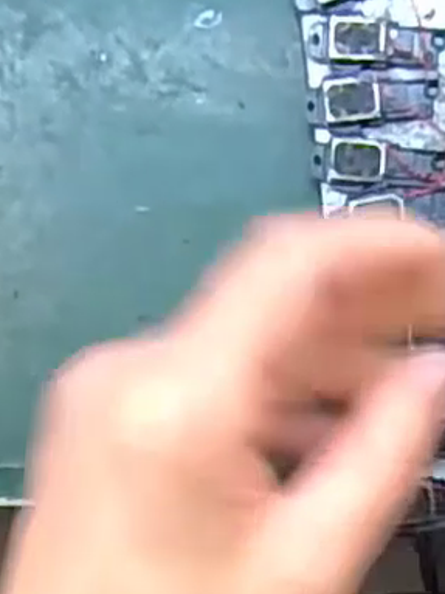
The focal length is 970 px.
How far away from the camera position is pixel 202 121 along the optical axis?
311 mm

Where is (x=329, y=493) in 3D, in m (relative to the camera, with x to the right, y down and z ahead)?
(0.022, 0.041, 0.197)

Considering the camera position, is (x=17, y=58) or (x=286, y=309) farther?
(x=17, y=58)

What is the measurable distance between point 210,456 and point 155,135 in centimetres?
15.3

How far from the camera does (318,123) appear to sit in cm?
29.8

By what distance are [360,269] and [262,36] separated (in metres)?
0.137

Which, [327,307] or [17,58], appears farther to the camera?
[17,58]

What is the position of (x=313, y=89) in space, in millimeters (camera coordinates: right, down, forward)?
(28, -61, 298)

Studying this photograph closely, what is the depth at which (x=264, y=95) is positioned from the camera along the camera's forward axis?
30.8 centimetres

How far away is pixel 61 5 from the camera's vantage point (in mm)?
319

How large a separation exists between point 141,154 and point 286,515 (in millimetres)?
153

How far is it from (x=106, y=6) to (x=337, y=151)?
8.5 centimetres

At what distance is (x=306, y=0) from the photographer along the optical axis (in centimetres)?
30.1

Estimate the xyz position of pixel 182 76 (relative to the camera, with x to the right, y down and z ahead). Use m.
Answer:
(-0.011, -0.067, 0.312)

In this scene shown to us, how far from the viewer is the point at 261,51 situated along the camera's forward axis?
31.0 cm

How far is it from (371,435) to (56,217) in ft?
0.487

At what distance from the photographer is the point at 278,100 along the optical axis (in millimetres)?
307

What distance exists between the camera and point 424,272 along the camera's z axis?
0.674 feet

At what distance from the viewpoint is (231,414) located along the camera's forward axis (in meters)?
0.184
